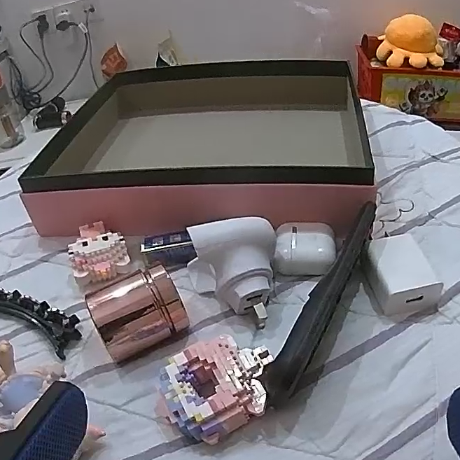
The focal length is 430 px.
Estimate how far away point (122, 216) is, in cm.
32.4
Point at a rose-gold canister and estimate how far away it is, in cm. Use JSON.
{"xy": [138, 314], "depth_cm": 23.6}
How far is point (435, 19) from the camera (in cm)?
109.4
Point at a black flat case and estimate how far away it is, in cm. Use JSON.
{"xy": [325, 293], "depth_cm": 22.8}
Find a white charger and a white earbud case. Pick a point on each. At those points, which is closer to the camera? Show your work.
White charger: pixel (402, 279), depth: about 25.9 cm
White earbud case: pixel (304, 248), depth: about 28.8 cm
Comparison: 25.9 < 28.8
Closer to the camera: white charger
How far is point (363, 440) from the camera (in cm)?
20.4
